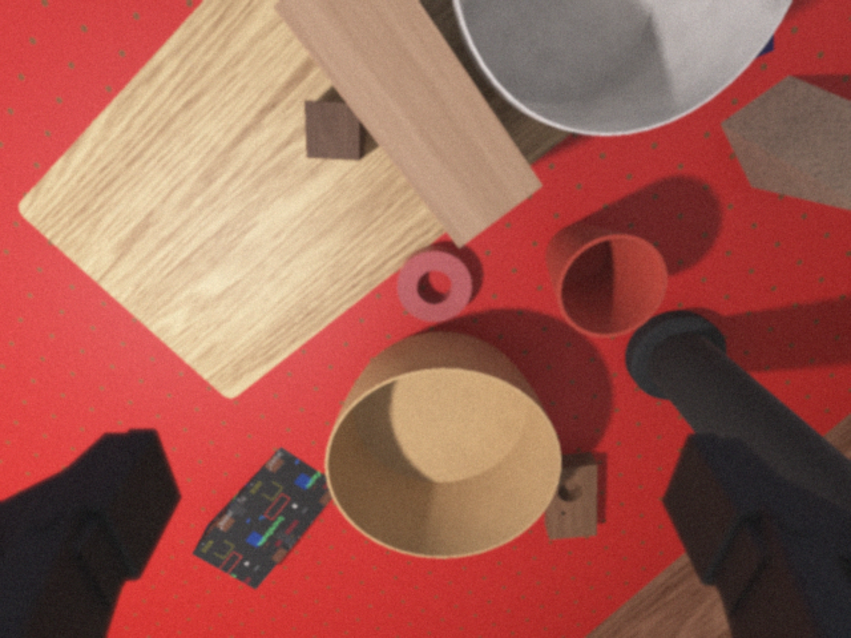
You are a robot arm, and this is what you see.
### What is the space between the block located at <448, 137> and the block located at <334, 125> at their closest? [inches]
0.2

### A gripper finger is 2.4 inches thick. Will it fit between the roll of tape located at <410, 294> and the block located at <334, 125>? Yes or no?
yes

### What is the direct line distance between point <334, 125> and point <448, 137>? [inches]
5.4

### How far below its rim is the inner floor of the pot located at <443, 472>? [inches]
3.6

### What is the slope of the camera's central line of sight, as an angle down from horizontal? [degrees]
67

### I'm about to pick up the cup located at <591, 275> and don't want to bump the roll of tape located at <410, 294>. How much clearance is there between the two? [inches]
2.7

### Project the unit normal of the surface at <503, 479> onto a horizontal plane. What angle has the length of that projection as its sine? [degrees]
81

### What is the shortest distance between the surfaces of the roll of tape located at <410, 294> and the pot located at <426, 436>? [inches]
0.6

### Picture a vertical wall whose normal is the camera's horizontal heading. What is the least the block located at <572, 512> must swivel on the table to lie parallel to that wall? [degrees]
83

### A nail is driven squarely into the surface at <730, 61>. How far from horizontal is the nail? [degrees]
2

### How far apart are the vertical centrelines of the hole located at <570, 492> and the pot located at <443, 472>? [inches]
6.5

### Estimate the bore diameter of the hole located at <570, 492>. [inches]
1.1

